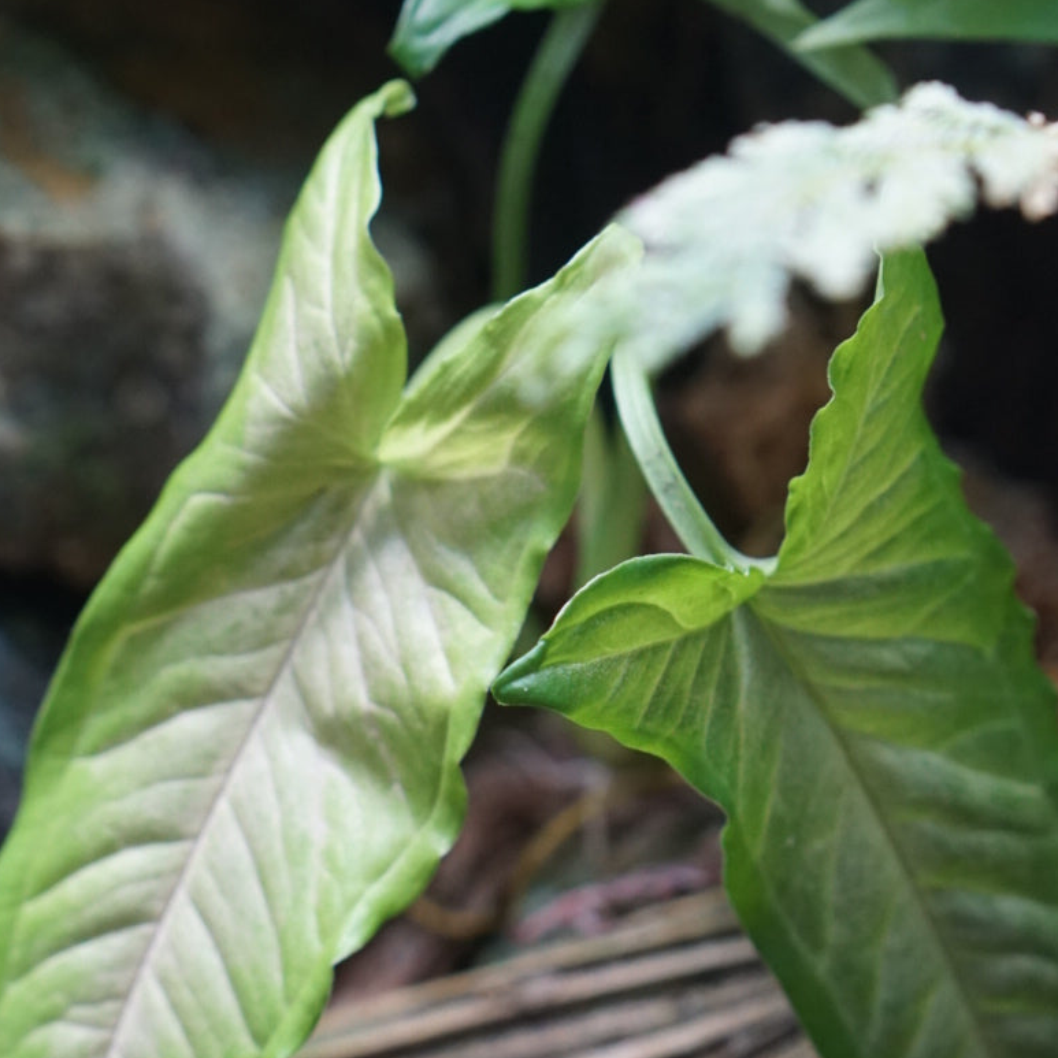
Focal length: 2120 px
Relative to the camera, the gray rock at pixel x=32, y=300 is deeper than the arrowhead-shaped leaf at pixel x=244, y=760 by 0.086 m.
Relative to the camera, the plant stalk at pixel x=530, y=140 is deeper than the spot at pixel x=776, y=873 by 0.066 m.
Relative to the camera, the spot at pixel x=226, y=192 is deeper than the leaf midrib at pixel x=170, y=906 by 0.092 m.
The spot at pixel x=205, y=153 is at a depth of 0.276 m.
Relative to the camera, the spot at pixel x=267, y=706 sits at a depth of 0.181 m.
